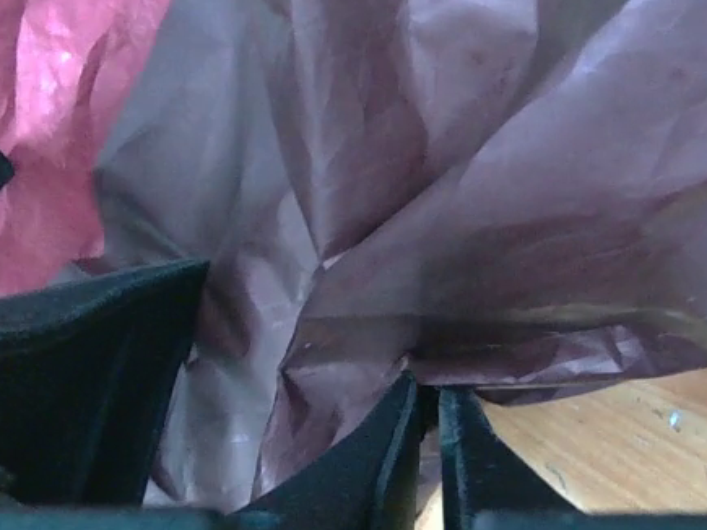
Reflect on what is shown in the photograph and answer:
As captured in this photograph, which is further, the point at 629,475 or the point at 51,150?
the point at 51,150

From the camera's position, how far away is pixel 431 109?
0.158 metres

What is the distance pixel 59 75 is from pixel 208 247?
7.0 cm

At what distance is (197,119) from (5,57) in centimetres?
6.9

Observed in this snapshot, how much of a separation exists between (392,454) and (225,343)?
0.095 m

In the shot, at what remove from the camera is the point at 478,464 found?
0.299ft

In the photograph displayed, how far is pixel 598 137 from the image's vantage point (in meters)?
0.133

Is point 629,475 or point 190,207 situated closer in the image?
point 629,475

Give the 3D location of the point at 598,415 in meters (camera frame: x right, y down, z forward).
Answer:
(0.052, 0.032, 0.142)

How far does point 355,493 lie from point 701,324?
0.083 meters

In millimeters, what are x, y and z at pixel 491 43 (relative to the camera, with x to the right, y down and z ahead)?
(30, -47, 149)

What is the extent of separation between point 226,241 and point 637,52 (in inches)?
4.28

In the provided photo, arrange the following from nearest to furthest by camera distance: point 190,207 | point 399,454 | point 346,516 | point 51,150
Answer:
point 346,516 < point 399,454 < point 190,207 < point 51,150

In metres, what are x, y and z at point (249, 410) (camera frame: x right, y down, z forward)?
(-0.026, 0.037, 0.182)

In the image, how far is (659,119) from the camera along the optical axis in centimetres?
13.0

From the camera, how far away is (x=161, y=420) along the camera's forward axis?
0.181 metres

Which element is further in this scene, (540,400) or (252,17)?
(252,17)

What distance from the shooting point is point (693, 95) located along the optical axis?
127 mm

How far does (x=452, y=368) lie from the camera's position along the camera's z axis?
0.143 m

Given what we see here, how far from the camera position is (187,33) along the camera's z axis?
0.635 ft

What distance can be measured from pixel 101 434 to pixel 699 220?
0.431 feet

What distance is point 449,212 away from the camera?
145 mm

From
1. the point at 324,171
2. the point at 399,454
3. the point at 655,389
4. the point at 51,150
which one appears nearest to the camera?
the point at 399,454
